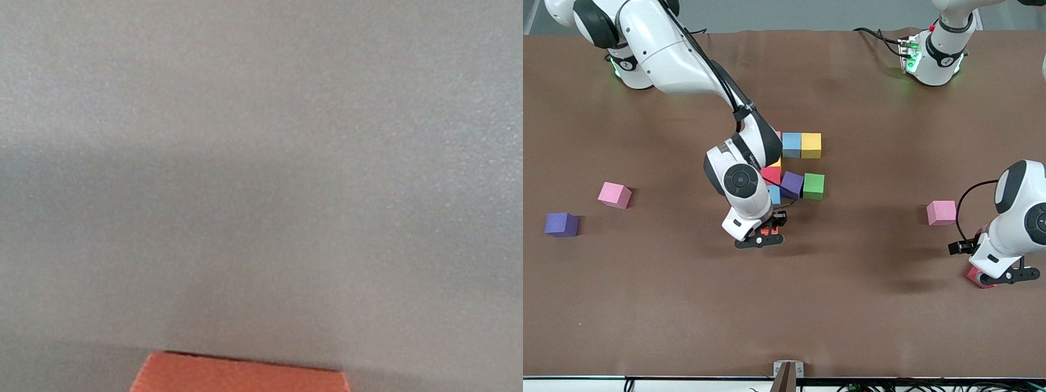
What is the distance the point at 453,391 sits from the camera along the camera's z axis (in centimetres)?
18.8

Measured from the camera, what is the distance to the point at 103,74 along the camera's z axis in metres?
0.193

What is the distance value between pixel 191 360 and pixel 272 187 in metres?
0.058

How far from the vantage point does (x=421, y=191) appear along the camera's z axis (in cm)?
18.6

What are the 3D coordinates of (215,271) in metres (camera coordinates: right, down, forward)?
(-0.014, 0.024, 0.193)

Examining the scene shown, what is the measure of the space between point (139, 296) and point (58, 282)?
0.027m

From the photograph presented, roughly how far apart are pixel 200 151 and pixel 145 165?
0.018 meters

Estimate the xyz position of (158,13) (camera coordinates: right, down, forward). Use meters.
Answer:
(-0.031, -0.055, 0.190)

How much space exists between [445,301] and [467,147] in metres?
0.047

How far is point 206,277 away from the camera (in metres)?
0.193

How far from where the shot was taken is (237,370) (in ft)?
0.594

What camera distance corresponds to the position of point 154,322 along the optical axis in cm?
19.5

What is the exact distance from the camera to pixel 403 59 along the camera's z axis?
0.185 metres

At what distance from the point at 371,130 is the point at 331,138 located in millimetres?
12

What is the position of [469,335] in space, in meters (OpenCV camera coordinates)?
(0.064, 0.043, 0.187)

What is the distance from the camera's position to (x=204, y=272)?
193 millimetres

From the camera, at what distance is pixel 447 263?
0.186 metres
